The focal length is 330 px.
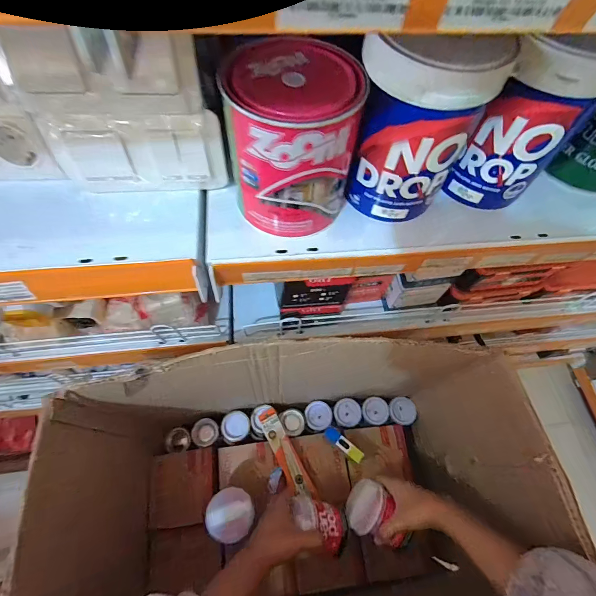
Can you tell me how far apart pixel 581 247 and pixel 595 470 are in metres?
1.467

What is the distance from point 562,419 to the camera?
4.628 ft

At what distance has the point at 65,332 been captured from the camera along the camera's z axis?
47.3 centimetres

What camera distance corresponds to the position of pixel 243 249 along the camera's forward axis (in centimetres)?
31.9

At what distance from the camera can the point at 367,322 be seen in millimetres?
549

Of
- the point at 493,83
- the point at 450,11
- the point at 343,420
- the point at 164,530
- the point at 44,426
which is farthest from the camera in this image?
the point at 343,420

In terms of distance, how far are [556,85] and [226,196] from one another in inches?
11.37

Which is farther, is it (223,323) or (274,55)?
(223,323)

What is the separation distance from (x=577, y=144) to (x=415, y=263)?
213 mm

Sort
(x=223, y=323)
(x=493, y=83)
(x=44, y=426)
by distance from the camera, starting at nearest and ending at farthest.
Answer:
(x=493, y=83)
(x=44, y=426)
(x=223, y=323)

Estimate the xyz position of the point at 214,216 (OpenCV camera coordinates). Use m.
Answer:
(-0.085, -0.083, 0.337)

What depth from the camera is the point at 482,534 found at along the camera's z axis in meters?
0.407

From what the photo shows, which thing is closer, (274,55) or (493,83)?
(493,83)

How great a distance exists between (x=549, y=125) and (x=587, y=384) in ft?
4.773

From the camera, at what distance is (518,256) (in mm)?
356

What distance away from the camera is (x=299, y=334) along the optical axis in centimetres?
52.4

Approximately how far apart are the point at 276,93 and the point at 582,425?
1.719 meters

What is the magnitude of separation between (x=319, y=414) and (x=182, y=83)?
60.9 cm

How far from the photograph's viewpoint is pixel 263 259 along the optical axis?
0.312 meters

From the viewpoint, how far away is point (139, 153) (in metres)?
0.303

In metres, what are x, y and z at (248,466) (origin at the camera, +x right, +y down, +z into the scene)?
(-0.095, 0.323, 0.635)

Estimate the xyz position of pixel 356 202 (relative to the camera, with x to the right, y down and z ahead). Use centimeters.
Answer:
(6.0, -9.7, 33.7)

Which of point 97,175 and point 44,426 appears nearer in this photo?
point 97,175
